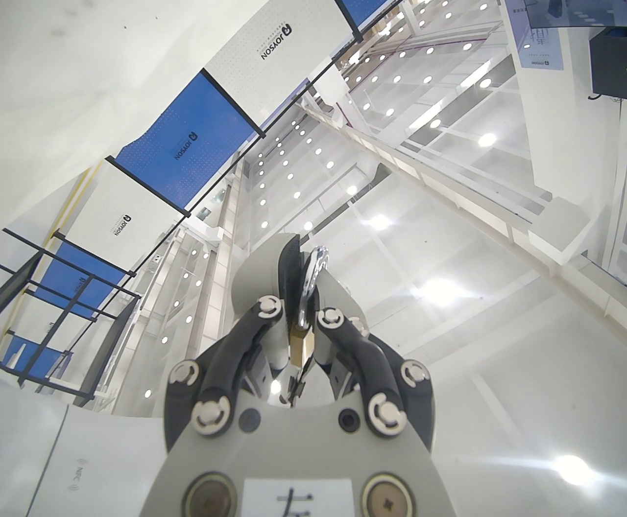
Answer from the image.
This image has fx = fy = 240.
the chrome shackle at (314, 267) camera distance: 0.1m
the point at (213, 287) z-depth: 6.4m
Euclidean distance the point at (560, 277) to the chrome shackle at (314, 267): 6.0m
